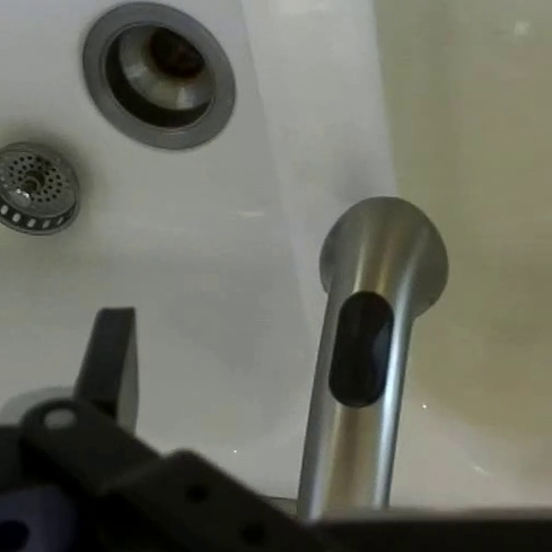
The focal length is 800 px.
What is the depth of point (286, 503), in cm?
48.0
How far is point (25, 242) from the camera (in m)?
0.661
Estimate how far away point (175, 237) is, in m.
0.628
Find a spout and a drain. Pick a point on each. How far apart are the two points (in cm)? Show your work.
Spout: pixel (383, 264), depth ≈ 30.7 cm
Drain: pixel (29, 187), depth ≈ 63.9 cm
Gap across the image ≈ 21.4 cm
Depth gap = 63.9 − 30.7 = 33.2 cm
Distance = √(gap across the image² + depth gap²) = √(21.4² + 33.2²) = 39.5 cm
